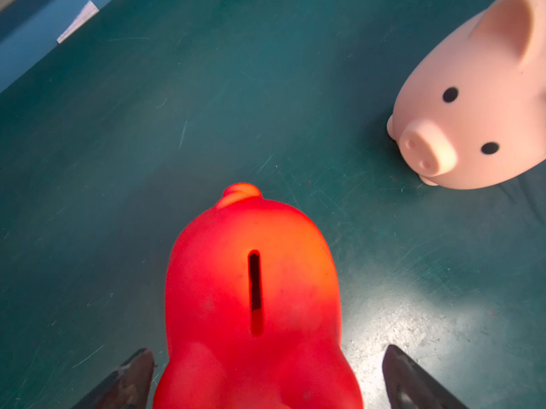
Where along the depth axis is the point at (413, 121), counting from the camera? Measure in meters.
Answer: roughly 0.162 m
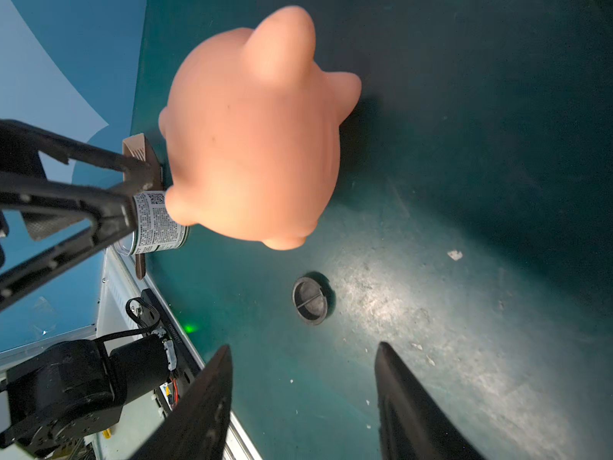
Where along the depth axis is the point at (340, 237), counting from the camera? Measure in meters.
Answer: roughly 0.195 m
